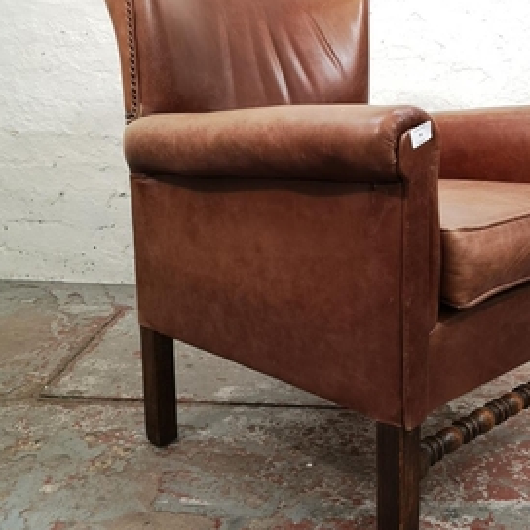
Please report the distance between the lens and the wooden chair leg at (398, 501). Answer in metres. Use a full sentence.
The wooden chair leg at (398, 501) appears at a camera distance of 1.51 m.
How far would I have to move to get from the leather seat cushion at (515, 234) to the rolled leather arm at (273, 143) in a straight line? Answer in metres. Use a full sentence.
The distance of the leather seat cushion at (515, 234) from the rolled leather arm at (273, 143) is about 0.40 m.
the depth at the leather seat cushion? Answer in metres. Use a full sentence.
The camera depth at the leather seat cushion is 1.57 m.
Which one is closer up, the rolled leather arm at (273, 143) or the chair back panel? Use a full sentence.
Out of the rolled leather arm at (273, 143) and the chair back panel, closest to the camera is the rolled leather arm.
Please tell me the depth of the point at (188, 22) as seen from the camera. Answer in metres. Use a full sentence.
The distance from the camera to the point at (188, 22) is 1.83 m.
Along the viewing direction, how far away is the point at (521, 341)? Answer in metres. Use a full sentence.
Judging by eye, the point at (521, 341) is 1.68 m from the camera.
Which is farther out, the point at (262, 26) or the point at (456, 378)? Use a full sentence.
Between the point at (262, 26) and the point at (456, 378), the greater distance from the camera belongs to the point at (262, 26).
How distant is the chair back panel at (230, 37) from the wooden chair leg at (398, 501)? Answer in metres. Use a full sentence.
The vector from the wooden chair leg at (398, 501) to the chair back panel at (230, 37) has a length of 0.94 m.
